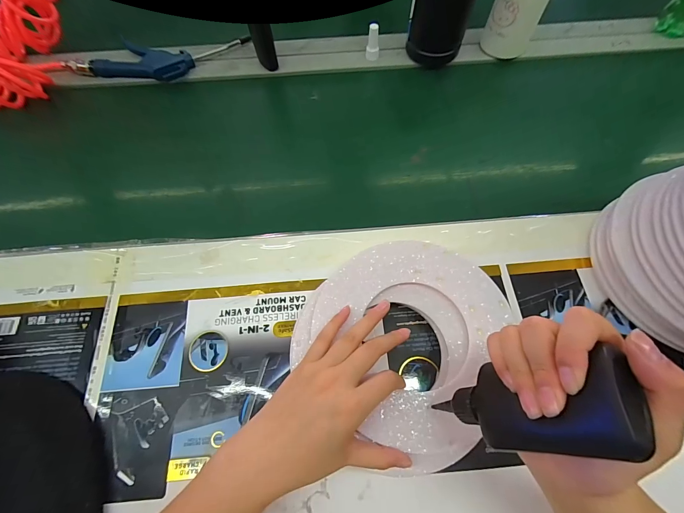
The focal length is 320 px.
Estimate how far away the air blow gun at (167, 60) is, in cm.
52.1
